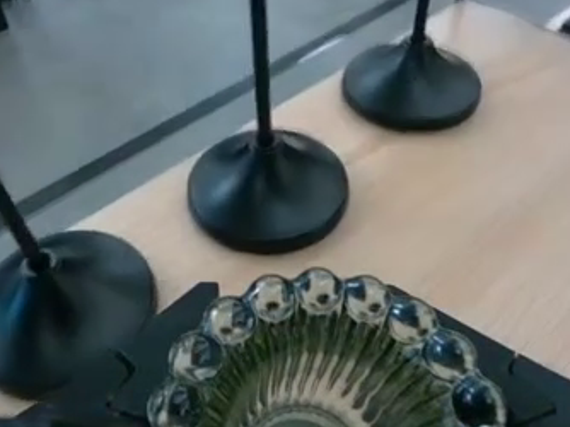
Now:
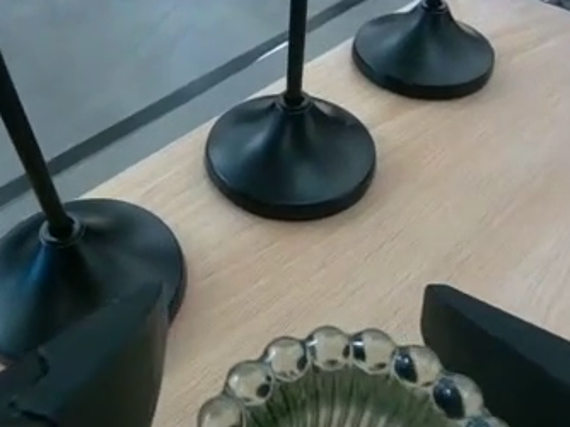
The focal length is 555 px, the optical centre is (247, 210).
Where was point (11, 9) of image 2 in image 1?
[60, 14]
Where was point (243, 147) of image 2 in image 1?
[218, 185]
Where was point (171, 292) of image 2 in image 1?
[141, 320]
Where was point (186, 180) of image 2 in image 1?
[170, 211]
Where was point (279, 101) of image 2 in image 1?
[252, 142]
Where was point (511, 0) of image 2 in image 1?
[508, 28]
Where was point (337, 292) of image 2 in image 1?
hidden
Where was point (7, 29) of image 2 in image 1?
[56, 34]
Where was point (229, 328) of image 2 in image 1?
hidden
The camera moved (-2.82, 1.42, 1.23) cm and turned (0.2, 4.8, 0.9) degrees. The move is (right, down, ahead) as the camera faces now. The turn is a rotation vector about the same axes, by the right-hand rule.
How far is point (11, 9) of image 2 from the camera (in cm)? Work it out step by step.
In image 1: (60, 14)
Lens distortion: small
Corrected for the turn = (60, 14) rotated by (-0.2, -4.8, -0.9) degrees = (4, 13)
Disparity in x = 4 - 11 = -7 px, too small to triangulate
Estimated depth ≈ 227.4 cm
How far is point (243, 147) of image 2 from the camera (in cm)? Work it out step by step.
In image 1: (218, 185)
Lens distortion: small
Corrected for the turn = (218, 185) rotated by (-0.2, -4.8, -0.9) degrees = (171, 188)
Disparity in x = 171 - 243 = -72 px
Pixels from centre = 171 - 247 = -76 px
Depth = (focal length · move right - pixels from centre · move ahead) / disparity = (555 · (-2.82) - (-76) · 1.23) / (-72) = (-1565.1 - (-93.48)) / (-72) = -1471.62 / (-72) = 20.4 cm
